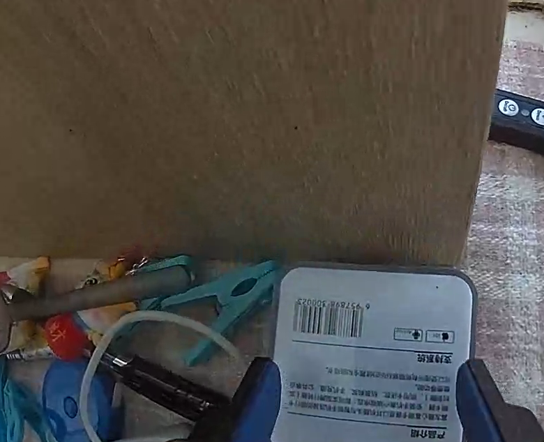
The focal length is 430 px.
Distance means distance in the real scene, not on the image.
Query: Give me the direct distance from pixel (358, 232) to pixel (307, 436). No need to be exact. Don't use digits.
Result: eight centimetres
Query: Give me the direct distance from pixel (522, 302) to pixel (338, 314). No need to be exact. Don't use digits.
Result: eight centimetres
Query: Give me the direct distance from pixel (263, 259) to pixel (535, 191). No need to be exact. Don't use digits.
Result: twelve centimetres
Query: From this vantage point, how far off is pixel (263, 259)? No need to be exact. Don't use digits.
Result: nineteen centimetres
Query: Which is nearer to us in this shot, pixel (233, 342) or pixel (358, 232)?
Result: pixel (358, 232)
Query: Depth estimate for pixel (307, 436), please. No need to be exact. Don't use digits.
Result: fifteen centimetres
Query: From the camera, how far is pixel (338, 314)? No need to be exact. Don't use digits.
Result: sixteen centimetres
